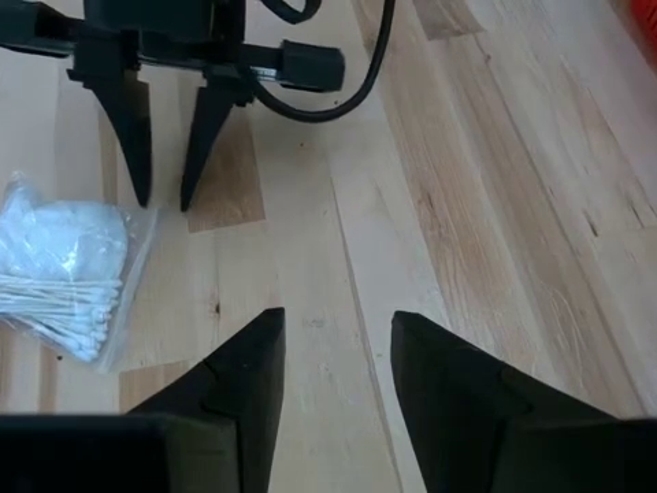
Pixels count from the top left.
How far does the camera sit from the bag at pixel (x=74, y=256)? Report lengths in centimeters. about 23.0 cm
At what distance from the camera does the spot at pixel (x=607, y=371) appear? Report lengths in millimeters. about 229 mm
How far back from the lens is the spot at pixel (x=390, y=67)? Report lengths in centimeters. about 30.8 cm
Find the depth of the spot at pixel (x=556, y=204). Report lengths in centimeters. about 26.6 cm
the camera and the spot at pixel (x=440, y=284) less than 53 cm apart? yes
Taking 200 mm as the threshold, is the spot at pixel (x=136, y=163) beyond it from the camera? yes
